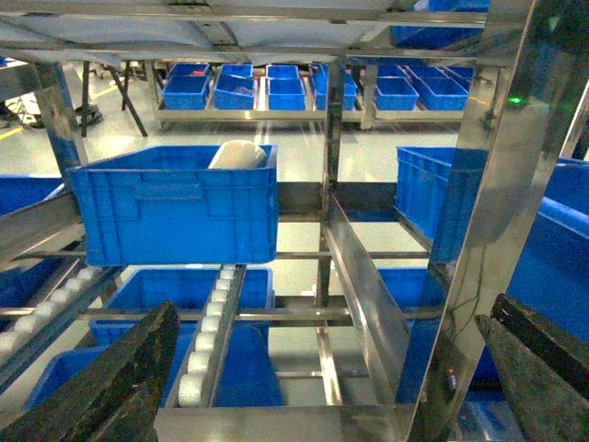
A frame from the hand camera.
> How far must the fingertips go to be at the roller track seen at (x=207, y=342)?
38.4 centimeters
